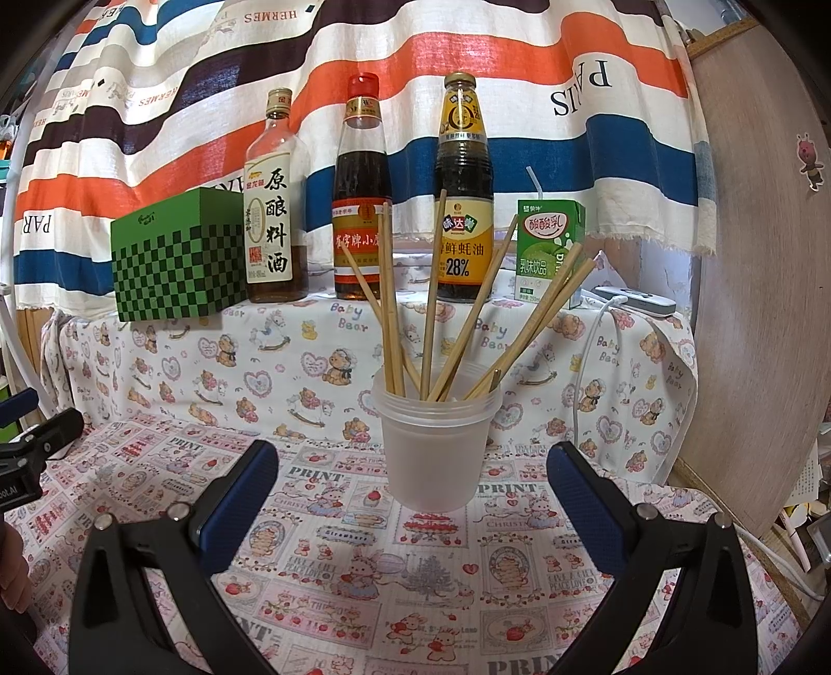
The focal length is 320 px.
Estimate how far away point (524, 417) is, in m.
0.31
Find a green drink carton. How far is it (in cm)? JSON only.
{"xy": [549, 228], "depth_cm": 27.2}
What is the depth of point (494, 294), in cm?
33.1
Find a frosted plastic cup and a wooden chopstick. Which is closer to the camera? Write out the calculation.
Frosted plastic cup: pixel (434, 444), depth ≈ 19.9 cm
Wooden chopstick: pixel (442, 198), depth ≈ 23.1 cm
Comparison: 19.9 < 23.1
Closer to the camera: frosted plastic cup
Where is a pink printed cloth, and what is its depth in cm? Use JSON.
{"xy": [338, 580], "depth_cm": 16.0}
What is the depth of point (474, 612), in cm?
13.7
